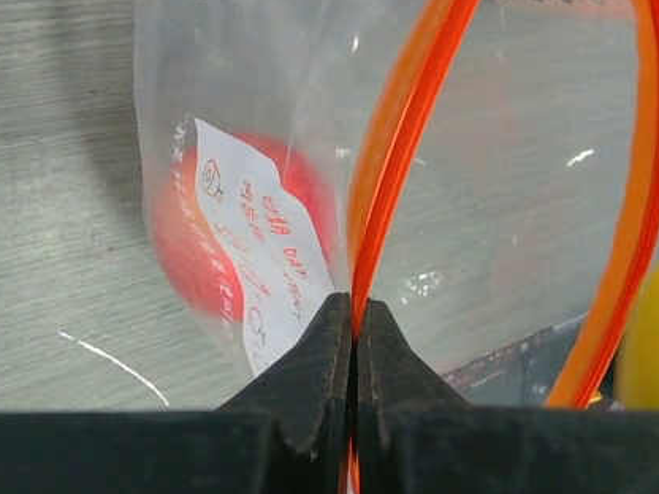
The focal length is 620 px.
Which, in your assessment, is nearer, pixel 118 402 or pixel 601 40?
pixel 118 402

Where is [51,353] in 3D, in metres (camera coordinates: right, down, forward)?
(-0.143, 0.055, 0.326)

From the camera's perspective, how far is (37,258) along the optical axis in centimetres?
30.9

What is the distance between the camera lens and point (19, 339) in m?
0.32

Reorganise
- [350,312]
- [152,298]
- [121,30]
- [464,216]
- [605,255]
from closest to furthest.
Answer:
[350,312] → [121,30] → [152,298] → [464,216] → [605,255]

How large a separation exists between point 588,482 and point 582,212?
0.54 metres

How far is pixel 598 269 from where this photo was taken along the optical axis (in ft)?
1.85

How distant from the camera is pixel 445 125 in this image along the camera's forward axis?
41.7 cm

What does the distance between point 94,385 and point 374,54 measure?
244 millimetres

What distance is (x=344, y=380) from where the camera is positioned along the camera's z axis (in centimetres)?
9.7

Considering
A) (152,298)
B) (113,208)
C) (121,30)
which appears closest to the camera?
(121,30)

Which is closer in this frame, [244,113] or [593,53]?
[244,113]

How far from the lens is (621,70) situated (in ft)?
1.64

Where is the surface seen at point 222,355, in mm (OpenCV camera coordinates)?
(-64, 65, 379)

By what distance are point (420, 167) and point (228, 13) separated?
16.5 centimetres

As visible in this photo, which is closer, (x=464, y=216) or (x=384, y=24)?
(x=384, y=24)

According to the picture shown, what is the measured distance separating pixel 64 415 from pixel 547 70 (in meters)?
0.47

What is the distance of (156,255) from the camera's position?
339 mm

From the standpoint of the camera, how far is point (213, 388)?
38.3cm

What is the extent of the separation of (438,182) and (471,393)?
19.4 cm

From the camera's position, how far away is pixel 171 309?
35.4cm

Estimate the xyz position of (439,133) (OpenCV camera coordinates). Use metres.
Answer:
(0.075, -0.077, 0.417)

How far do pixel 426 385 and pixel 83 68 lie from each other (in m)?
0.26
